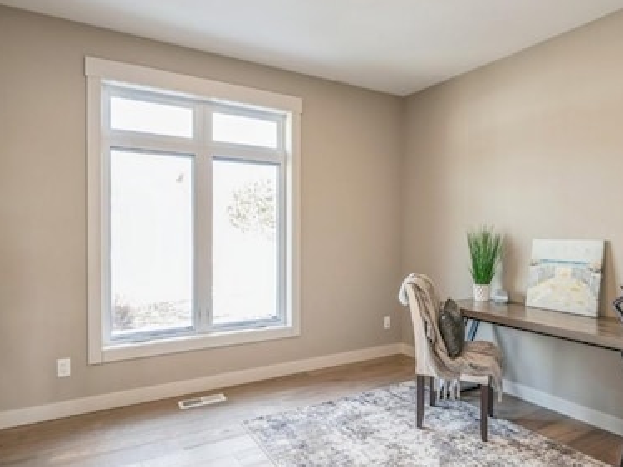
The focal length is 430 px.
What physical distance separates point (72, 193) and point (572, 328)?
3.29 m

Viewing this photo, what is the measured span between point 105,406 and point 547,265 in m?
3.30

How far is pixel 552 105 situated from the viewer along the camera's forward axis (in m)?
3.03

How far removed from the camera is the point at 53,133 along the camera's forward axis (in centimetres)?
297

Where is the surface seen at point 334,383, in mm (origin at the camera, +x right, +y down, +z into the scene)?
(207, 1258, 3567)

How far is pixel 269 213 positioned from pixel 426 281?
5.33ft

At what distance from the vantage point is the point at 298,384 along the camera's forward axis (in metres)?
3.54

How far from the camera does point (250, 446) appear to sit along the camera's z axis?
100 inches

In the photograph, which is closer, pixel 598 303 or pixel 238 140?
pixel 598 303

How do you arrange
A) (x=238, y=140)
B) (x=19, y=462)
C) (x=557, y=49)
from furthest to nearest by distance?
(x=238, y=140) → (x=557, y=49) → (x=19, y=462)

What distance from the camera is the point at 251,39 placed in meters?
3.19

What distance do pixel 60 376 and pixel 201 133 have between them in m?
2.01

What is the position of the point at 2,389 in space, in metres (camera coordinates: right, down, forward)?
(-1.95, 1.00, 2.82)

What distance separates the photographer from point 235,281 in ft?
12.2

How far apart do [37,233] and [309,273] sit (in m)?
2.09

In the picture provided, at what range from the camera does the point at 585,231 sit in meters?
2.81

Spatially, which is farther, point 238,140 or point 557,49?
point 238,140

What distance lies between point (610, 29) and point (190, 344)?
3682 mm

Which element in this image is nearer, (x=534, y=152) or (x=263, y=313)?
(x=534, y=152)

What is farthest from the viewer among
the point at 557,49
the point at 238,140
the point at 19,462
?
the point at 238,140

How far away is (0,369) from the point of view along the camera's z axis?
2.82 metres

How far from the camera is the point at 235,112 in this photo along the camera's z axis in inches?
145

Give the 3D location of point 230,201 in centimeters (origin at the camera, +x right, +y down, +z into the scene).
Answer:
(-67, -26, 367)
